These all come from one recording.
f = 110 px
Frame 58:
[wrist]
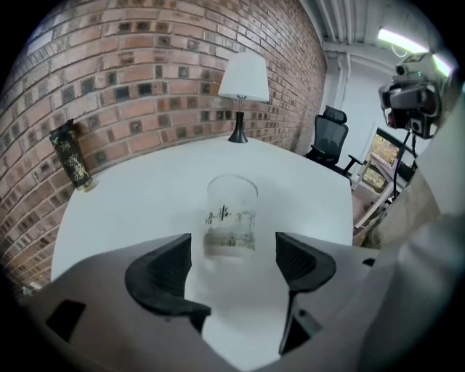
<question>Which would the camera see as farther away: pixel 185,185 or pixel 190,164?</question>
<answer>Pixel 190,164 is further.</answer>
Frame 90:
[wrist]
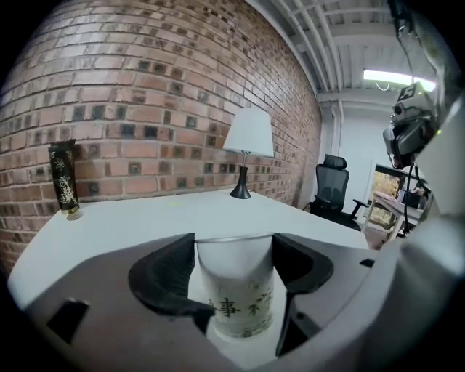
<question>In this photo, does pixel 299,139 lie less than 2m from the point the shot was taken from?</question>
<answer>yes</answer>
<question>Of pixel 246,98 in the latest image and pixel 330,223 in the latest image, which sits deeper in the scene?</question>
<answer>pixel 246,98 in the latest image</answer>
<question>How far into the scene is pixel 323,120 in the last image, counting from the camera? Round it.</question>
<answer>It's 1.97m away.</answer>
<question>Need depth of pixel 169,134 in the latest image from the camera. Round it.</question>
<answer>Depth: 0.34m.</answer>
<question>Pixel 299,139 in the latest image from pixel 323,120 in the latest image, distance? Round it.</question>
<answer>About 1.93m apart.</answer>
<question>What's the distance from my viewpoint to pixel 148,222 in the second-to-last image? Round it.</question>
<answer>Roughly 0.15m from the viewpoint.</answer>
